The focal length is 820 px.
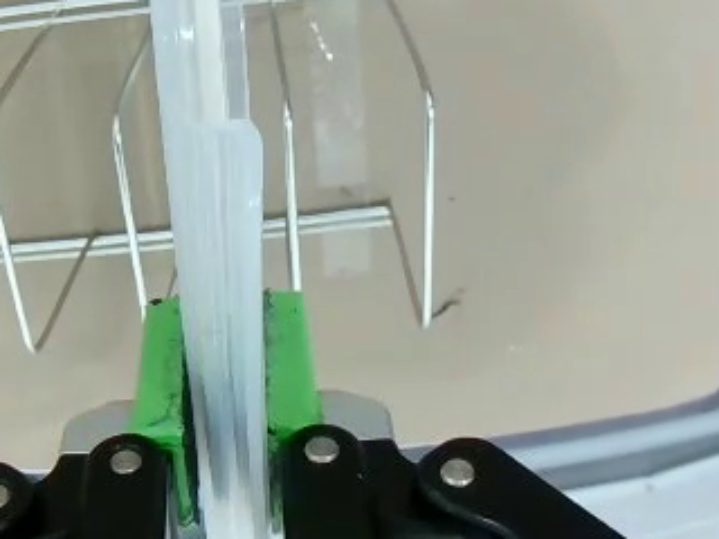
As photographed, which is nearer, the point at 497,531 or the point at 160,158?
the point at 497,531

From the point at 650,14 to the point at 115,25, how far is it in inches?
7.58

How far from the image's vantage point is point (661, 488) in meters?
1.632

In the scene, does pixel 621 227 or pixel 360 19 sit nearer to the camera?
pixel 360 19

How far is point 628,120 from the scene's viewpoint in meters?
0.297

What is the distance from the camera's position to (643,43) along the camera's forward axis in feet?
0.930

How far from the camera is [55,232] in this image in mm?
295

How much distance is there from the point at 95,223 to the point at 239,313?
0.196 metres

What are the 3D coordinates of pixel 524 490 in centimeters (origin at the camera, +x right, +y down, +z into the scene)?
(2.2, 2.9, 10.4)

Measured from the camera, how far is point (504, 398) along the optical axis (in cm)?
35.3

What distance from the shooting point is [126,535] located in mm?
92

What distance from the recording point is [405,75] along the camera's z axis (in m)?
0.280

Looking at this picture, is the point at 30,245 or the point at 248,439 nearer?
the point at 248,439

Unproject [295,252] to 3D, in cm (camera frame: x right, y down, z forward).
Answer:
(-2.3, -0.6, 29.9)

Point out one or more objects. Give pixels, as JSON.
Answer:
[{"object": "wire rack", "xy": [28, 187]}, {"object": "lid", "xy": [201, 187]}]

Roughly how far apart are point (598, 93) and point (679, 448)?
5.182 feet

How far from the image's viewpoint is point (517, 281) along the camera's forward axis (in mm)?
326

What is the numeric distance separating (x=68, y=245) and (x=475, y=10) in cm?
17.4
